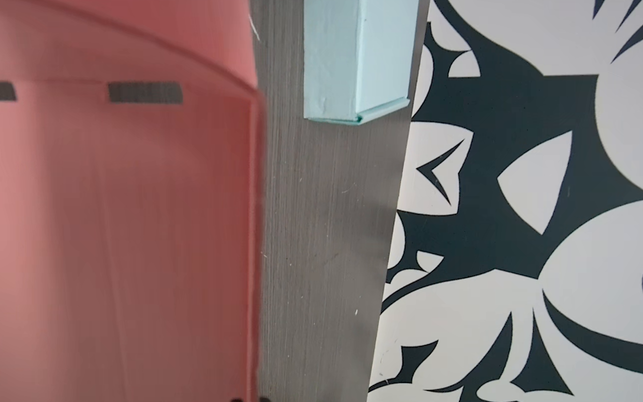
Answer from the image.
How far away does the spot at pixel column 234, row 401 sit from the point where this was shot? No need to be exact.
approximately 8 centimeters
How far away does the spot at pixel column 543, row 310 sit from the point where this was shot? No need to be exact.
approximately 51 centimeters
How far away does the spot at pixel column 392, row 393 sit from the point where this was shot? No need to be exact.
approximately 62 centimeters
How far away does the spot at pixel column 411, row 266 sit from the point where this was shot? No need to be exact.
approximately 57 centimeters
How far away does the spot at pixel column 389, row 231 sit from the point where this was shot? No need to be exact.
approximately 51 centimeters
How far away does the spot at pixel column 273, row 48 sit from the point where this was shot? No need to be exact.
approximately 21 centimeters
